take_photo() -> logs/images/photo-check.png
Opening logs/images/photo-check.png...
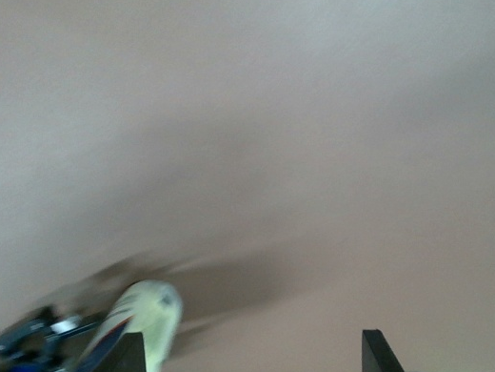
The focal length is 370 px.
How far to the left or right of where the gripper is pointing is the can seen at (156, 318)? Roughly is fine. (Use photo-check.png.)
left 12 centimeters

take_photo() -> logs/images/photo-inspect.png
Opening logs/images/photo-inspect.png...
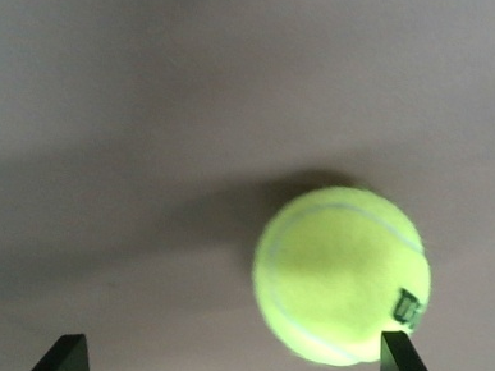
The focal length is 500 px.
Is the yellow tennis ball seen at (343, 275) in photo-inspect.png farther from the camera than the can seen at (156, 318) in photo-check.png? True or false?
false

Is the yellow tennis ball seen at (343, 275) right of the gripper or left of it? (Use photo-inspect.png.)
right

